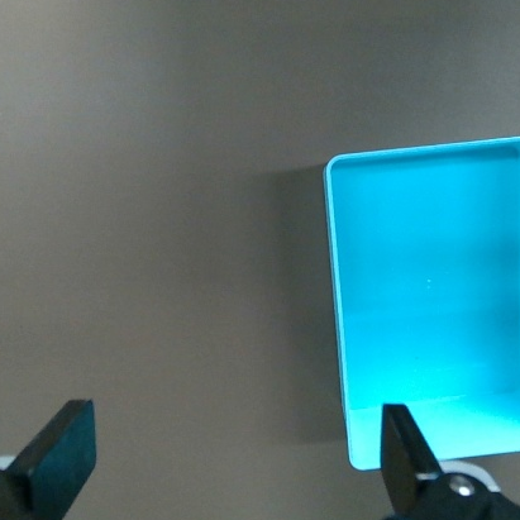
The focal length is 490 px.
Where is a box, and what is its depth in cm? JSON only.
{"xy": [456, 299], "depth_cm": 56.0}
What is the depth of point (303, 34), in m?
0.51
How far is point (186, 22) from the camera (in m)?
0.50
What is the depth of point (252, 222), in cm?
53.5
